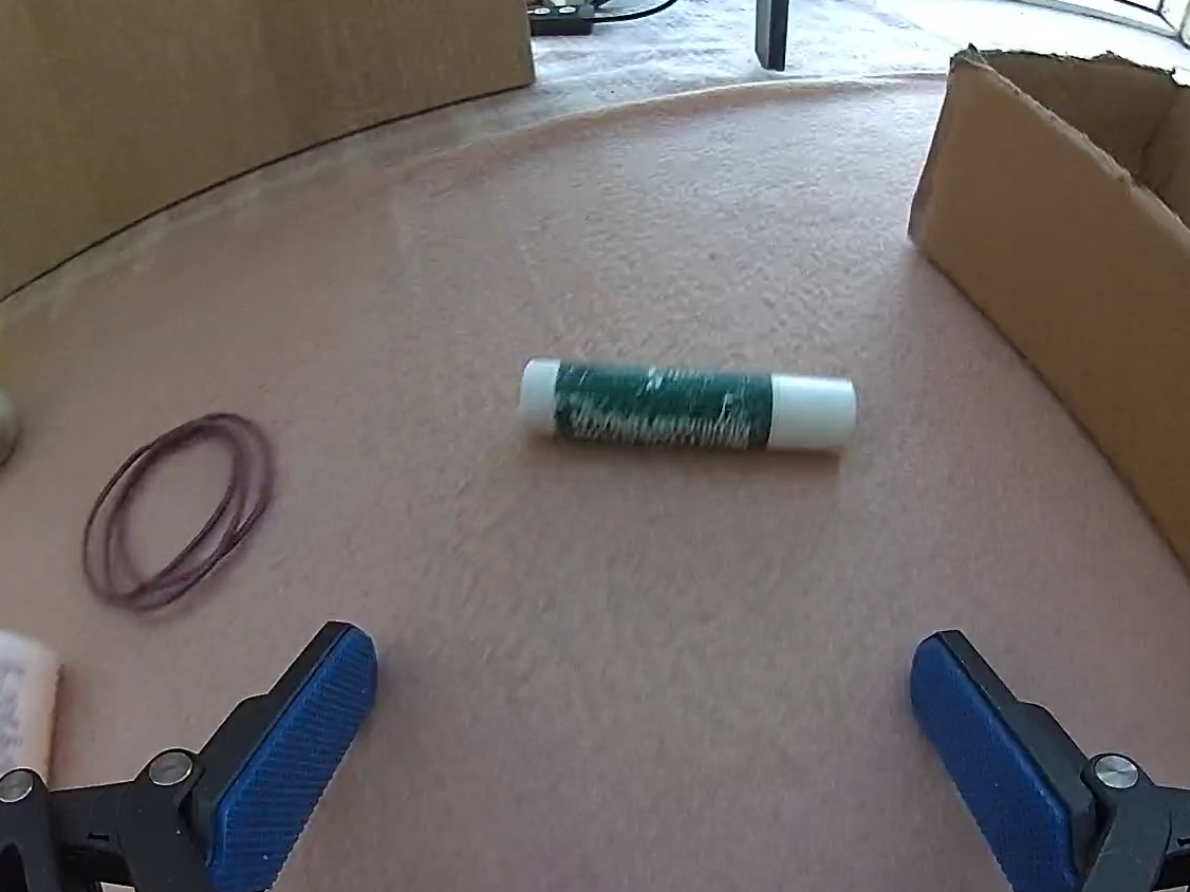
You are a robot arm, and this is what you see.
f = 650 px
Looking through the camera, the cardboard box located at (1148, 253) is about 4 inches away.
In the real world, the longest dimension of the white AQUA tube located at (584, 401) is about 3 inches.
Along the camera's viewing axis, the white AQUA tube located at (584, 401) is 5 inches out.
